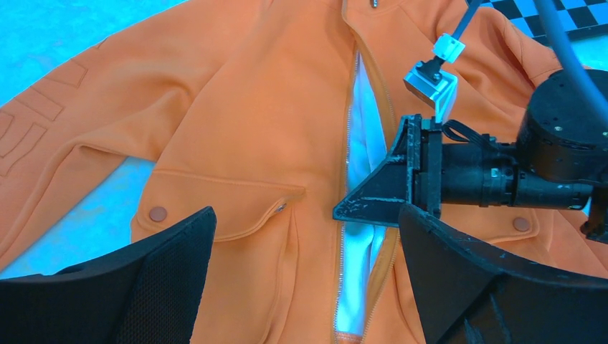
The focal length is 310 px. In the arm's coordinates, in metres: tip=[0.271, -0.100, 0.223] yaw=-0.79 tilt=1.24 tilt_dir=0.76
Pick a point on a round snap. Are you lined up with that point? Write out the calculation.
Round snap: at (158, 213)
Spot straight below the gripper: (301, 254)
Offset right in the image: about -0.138 m
Offset up in the image: about 0.033 m
Image right, in the arm's axes = (cos(yaw), sin(yaw)) = (cos(-0.79), sin(-0.79)) = (0.704, -0.710)
Image up, in the arm's axes = (-sin(yaw), cos(yaw)) = (0.710, 0.704)
Move = offset right * image right + offset up * image up = -0.138 * (0.704, -0.710) + 0.033 * (0.710, 0.704) = (-0.074, 0.121) m
Goal = tip + move = (0.271, -0.100) + (-0.074, 0.121) = (0.197, 0.021) m
Length of the move = sqrt((-0.074)^2 + 0.121^2) = 0.142 m
Lined up (within 0.02 m)? 0.142 >= 0.02, so no
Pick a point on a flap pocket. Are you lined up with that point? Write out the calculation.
Flap pocket: at (215, 193)
Spot straight below the gripper: (301, 254)
Offset right in the image: about -0.091 m
Offset up in the image: about 0.060 m
Image right, in the arm's axes = (cos(yaw), sin(yaw)) = (cos(-0.79), sin(-0.79)) = (0.704, -0.710)
Image up, in the arm's axes = (-sin(yaw), cos(yaw)) = (0.710, 0.704)
Move = offset right * image right + offset up * image up = -0.091 * (0.704, -0.710) + 0.060 * (0.710, 0.704) = (-0.021, 0.107) m
Goal = tip + move = (0.271, -0.100) + (-0.021, 0.107) = (0.250, 0.007) m
Length of the move = sqrt((-0.021)^2 + 0.107^2) = 0.109 m
Lined up (within 0.02 m)? 0.109 >= 0.02, so no
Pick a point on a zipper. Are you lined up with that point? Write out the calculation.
Zipper: at (349, 136)
Spot straight below the gripper: (301, 254)
Offset right in the image: about 0.057 m
Offset up in the image: about 0.140 m
Image right, in the arm's axes = (cos(yaw), sin(yaw)) = (cos(-0.79), sin(-0.79)) = (0.704, -0.710)
Image up, in the arm's axes = (-sin(yaw), cos(yaw)) = (0.710, 0.704)
Move = offset right * image right + offset up * image up = 0.057 * (0.704, -0.710) + 0.140 * (0.710, 0.704) = (0.140, 0.058) m
Goal = tip + move = (0.271, -0.100) + (0.140, 0.058) = (0.411, -0.042) m
Length of the move = sqrt(0.140^2 + 0.058^2) = 0.152 m
Lined up (within 0.02 m)? 0.152 >= 0.02, so no
